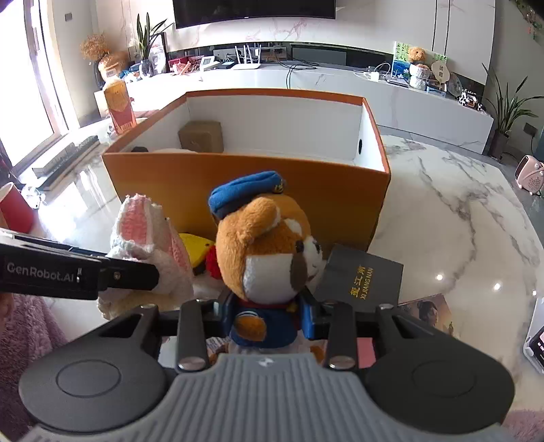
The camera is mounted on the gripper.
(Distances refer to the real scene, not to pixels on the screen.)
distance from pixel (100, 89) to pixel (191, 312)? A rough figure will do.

283 centimeters

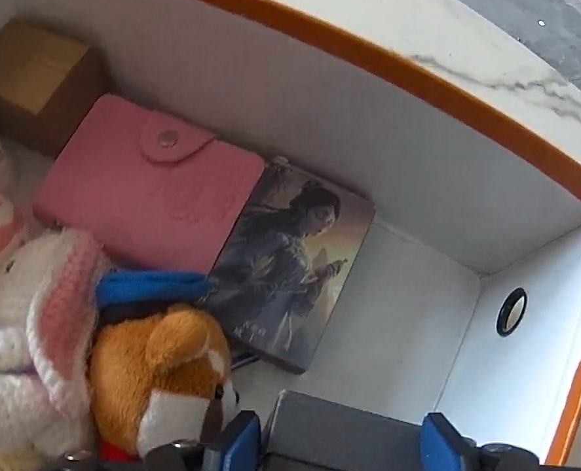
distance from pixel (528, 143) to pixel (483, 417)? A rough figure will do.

11 centimeters

